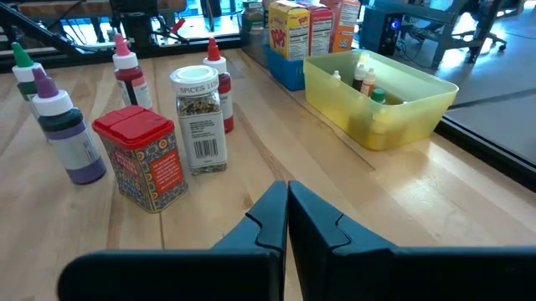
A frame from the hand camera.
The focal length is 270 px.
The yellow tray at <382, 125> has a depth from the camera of 313 mm.
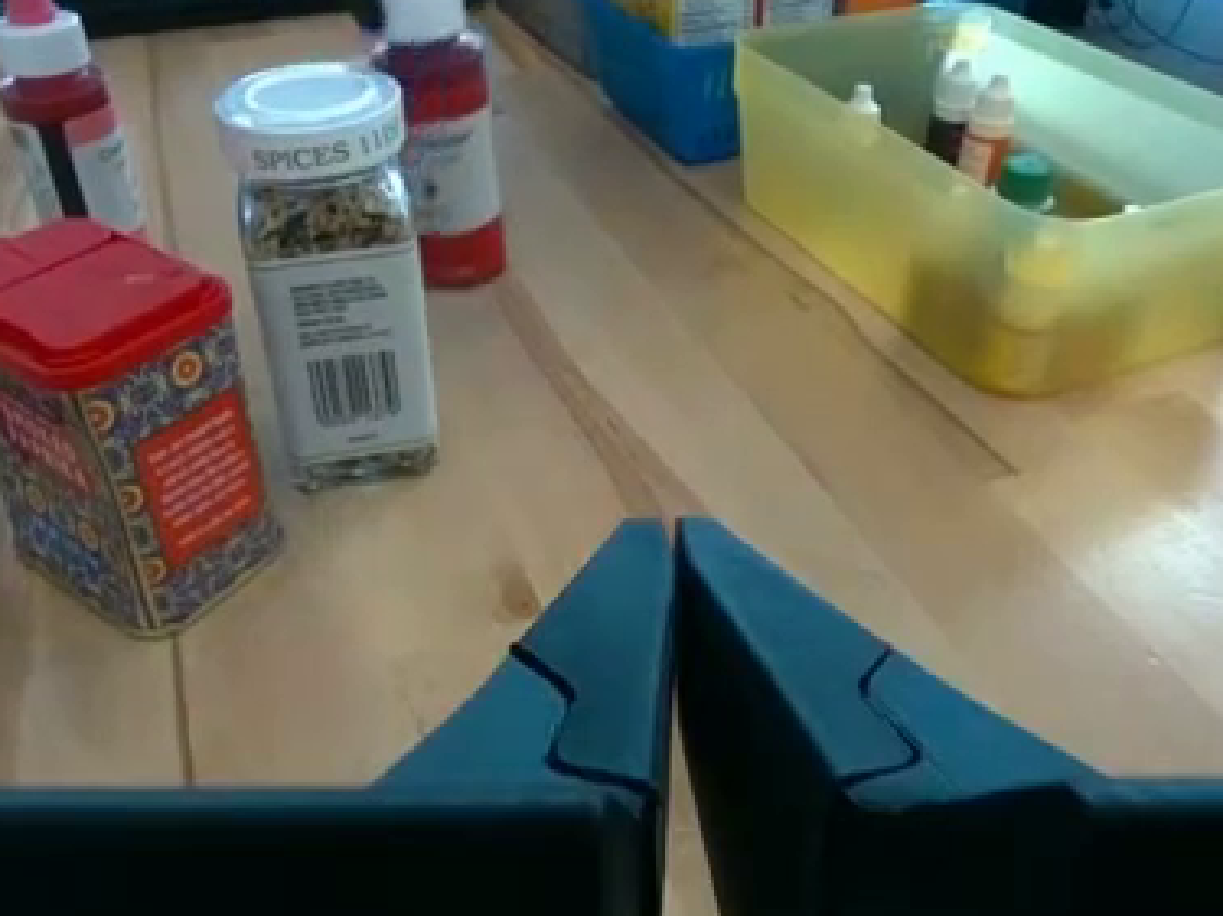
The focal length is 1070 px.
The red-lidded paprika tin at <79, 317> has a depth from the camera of 222 mm.
